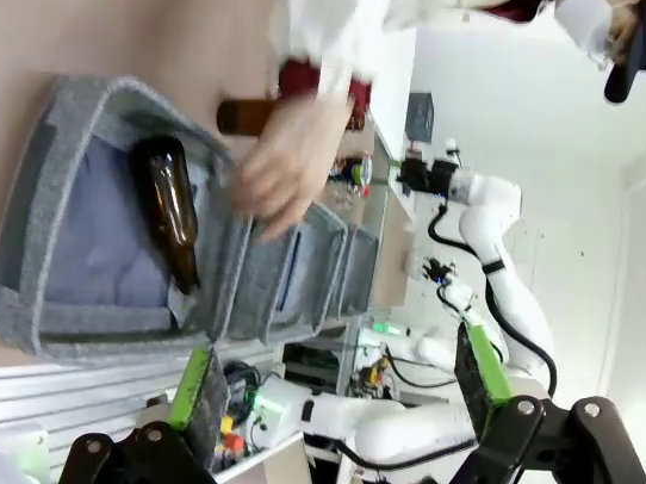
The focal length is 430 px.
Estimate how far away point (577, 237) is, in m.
3.411
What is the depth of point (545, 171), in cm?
357.5
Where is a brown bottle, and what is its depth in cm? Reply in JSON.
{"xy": [157, 157], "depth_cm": 41.4}
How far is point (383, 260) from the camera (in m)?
2.197
